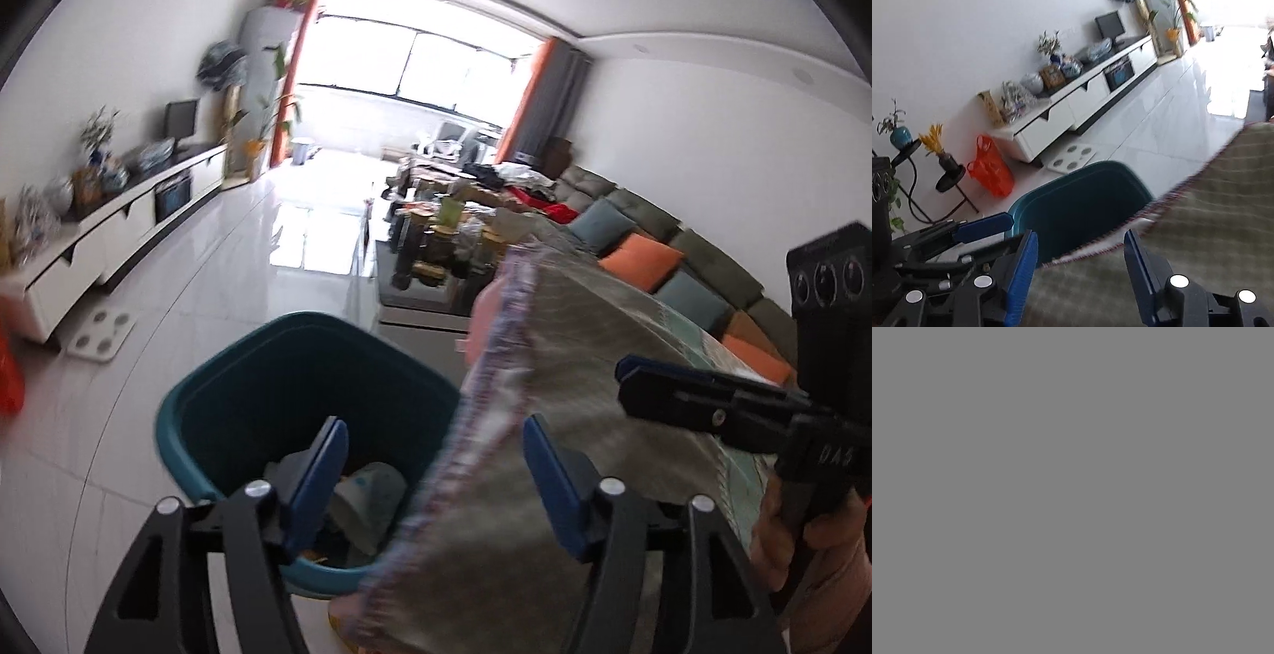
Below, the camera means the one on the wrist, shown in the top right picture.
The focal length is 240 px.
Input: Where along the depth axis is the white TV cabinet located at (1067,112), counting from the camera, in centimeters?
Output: 177.5 centimeters.
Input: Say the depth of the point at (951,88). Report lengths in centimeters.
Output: Its depth is about 145.1 centimeters.
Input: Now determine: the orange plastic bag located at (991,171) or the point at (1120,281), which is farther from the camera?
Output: Looks like the orange plastic bag located at (991,171).
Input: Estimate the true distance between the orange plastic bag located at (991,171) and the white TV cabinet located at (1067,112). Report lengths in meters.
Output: Around 0.701 meters.
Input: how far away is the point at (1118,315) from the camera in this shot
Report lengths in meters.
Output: Maybe 0.126 meters.
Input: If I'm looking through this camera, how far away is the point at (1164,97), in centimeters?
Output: Maybe 193.9 centimeters.
